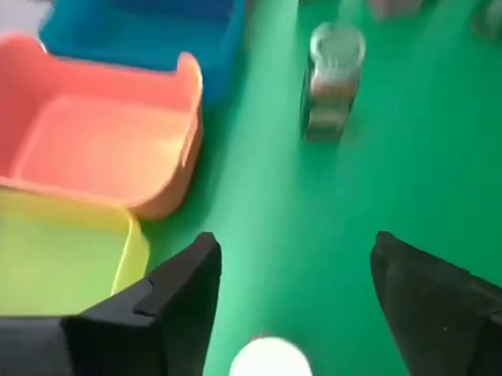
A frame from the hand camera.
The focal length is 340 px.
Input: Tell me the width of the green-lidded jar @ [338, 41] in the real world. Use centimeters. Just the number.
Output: 5
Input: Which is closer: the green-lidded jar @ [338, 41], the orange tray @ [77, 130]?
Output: green-lidded jar
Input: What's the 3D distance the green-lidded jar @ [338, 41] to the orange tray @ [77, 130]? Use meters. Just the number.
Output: 0.28
